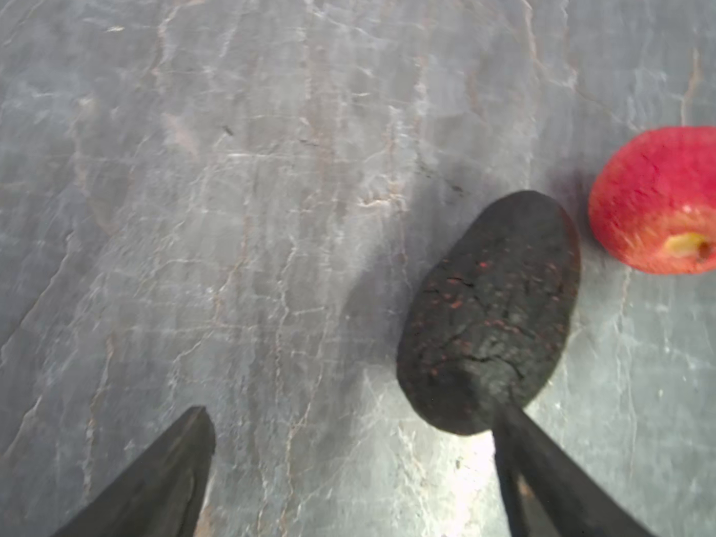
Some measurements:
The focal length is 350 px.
For a person facing the camera, which one is on their right, the red apple or the dark avocado?
A. the red apple
B. the dark avocado
B
Which way, right or left in the camera's view, would the red apple move if kicked on the side turned away from the dark avocado?
A. left
B. right
A
